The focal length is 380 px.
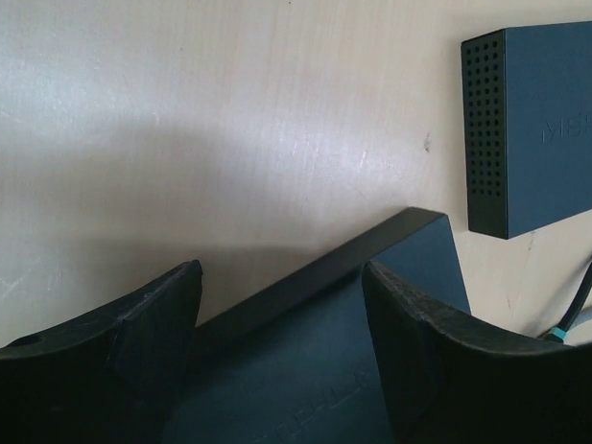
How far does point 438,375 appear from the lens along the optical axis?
2.73 inches

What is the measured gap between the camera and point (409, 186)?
186mm

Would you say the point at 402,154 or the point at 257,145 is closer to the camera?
the point at 257,145

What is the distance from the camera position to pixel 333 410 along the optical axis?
15.3cm

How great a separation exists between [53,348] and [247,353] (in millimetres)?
79

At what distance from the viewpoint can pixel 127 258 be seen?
5.51 inches

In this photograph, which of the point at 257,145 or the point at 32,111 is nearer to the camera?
the point at 32,111

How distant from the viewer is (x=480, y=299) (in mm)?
220

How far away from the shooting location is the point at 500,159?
0.18m

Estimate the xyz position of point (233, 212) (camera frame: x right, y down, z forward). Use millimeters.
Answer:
(-25, -4, 153)

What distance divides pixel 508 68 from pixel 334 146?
0.09 metres

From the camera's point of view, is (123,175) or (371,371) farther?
(371,371)

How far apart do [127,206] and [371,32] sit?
125 mm

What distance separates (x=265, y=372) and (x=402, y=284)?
6.3 cm

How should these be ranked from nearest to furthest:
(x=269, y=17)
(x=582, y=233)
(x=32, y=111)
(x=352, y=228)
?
(x=32, y=111) → (x=269, y=17) → (x=352, y=228) → (x=582, y=233)

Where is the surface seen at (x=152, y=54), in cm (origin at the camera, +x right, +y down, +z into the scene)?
(-5.1, -5.9, 13.2)

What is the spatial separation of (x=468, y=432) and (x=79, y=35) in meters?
0.15

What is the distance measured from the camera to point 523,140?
17.8 centimetres

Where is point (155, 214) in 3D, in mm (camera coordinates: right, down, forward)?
(-53, -3, 141)

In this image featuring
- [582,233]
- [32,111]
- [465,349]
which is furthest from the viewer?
[582,233]

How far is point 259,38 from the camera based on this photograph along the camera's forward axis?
14.5cm

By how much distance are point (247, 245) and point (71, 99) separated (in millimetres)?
81

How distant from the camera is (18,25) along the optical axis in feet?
0.38
